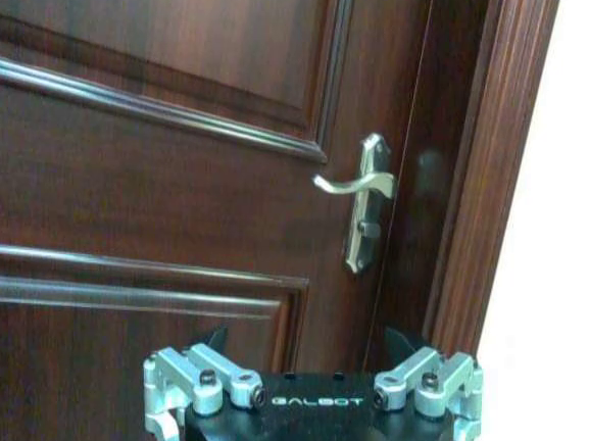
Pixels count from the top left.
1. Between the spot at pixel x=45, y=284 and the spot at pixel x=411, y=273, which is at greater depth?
spot at pixel x=411, y=273
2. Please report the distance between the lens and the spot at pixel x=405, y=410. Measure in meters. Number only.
0.127
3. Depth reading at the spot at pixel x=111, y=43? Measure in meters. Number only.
0.343
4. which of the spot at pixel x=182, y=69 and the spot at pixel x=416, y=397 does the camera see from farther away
spot at pixel x=182, y=69
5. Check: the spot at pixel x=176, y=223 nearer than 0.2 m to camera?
No.
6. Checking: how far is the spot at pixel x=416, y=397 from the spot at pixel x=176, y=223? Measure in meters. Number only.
0.331
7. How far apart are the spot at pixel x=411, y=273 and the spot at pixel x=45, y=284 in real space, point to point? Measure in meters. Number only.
0.444
